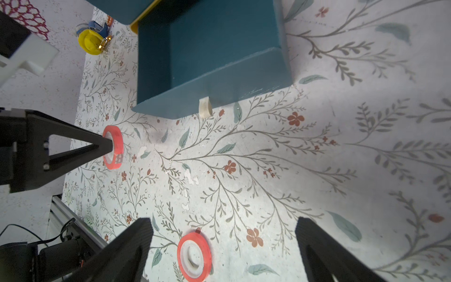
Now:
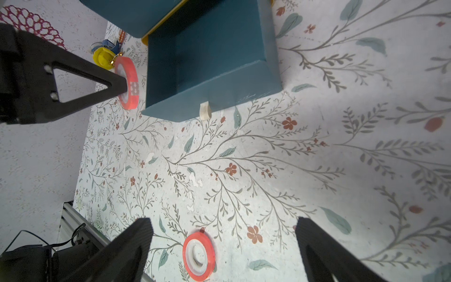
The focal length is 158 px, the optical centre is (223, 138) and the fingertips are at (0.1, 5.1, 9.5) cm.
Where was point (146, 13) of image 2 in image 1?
out of view
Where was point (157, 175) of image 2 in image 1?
[149, 170]
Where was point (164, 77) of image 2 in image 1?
[156, 71]
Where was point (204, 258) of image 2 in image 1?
[200, 260]
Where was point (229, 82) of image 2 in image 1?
[233, 74]
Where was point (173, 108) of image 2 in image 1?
[168, 104]
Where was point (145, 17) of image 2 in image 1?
out of view
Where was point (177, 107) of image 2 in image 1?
[172, 104]
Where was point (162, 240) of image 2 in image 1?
[156, 239]
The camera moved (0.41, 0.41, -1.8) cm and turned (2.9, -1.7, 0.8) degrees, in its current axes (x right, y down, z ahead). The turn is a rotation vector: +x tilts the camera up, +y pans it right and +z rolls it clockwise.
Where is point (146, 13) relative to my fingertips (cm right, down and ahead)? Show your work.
Match in image 1: out of view, so can't triangulate
Estimated depth ≈ 21.7 cm
Right of the camera ≈ -10.6 cm
Down from the camera ≈ -15.9 cm
From the fingertips = (right, down, depth) - fingertips = (-10.6, -15.9, 21.7) - (0.1, 5.1, 9.5) = (-10.7, -21.0, 12.2) cm
Between the fingers? no
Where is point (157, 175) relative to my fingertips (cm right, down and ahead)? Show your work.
Match in image 1: (149, 170)
Lens distortion: small
Corrected for the turn = (149, 170) rotated by (-2.9, 1.7, -0.8) degrees = (154, 179)
Disparity in y = 179 - 175 = 4 px, too small to triangulate
Estimated depth ≈ 29.8 cm
Right of the camera ≈ -12.5 cm
Down from the camera ≈ 6.5 cm
From the fingertips = (right, down, depth) - fingertips = (-12.5, 6.5, 29.8) - (0.1, 5.1, 9.5) = (-12.6, 1.4, 20.3) cm
Between the fingers? no
